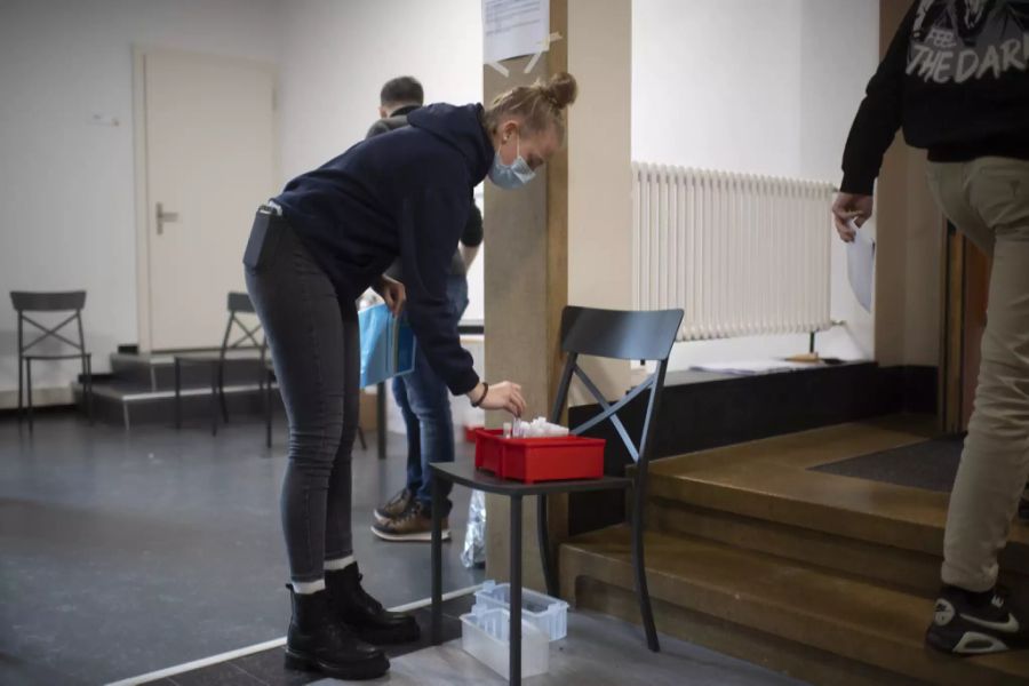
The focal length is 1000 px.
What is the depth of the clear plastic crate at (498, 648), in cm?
210.9
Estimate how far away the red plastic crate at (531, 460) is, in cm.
197.1
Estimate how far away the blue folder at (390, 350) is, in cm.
280.7
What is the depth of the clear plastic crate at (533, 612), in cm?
226.8
